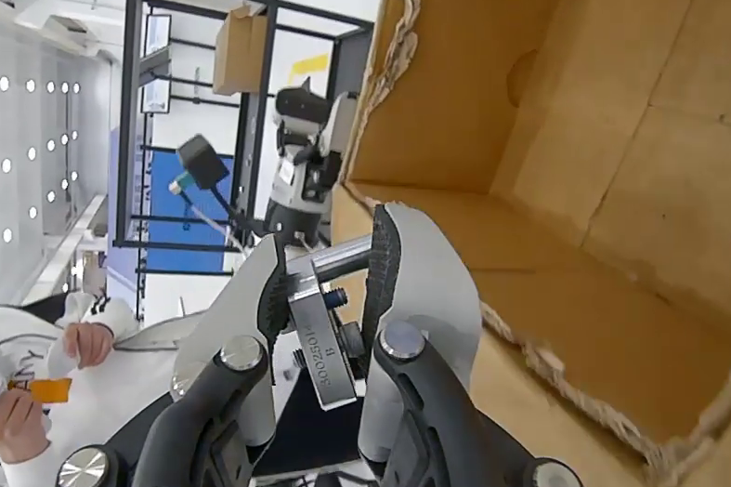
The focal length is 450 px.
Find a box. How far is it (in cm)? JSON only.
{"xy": [243, 32], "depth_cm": 124.9}
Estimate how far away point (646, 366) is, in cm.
20.1
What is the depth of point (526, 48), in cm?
36.8
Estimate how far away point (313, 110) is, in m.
0.46
